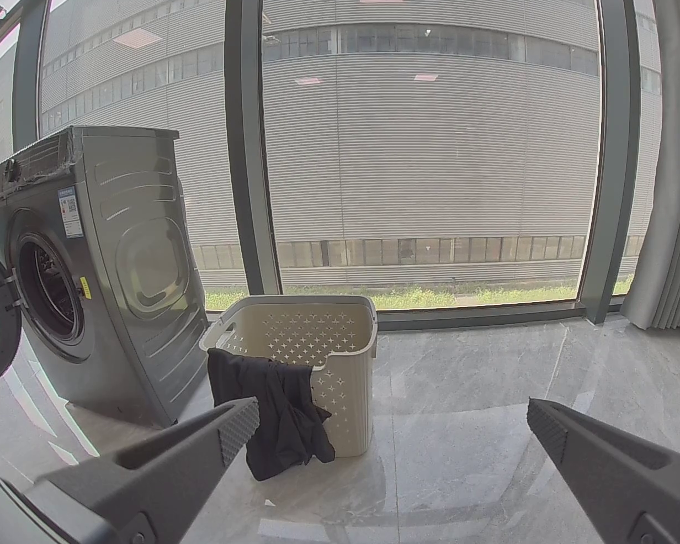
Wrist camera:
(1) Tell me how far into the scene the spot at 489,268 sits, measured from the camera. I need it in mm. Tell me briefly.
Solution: Close to 1131 millimeters.
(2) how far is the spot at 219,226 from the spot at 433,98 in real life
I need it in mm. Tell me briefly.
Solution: Somewhere around 995 millimeters.
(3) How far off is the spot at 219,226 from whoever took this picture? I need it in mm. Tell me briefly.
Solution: It's 1186 millimeters away.
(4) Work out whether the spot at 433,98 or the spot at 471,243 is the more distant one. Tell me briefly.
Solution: That's the spot at 471,243.
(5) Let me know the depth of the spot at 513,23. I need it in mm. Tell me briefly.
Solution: I'd say 733 millimeters.
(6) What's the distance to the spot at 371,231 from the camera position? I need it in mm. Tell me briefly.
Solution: 1131 millimeters from the camera.
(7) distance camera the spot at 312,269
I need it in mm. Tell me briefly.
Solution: That's 1223 millimeters.
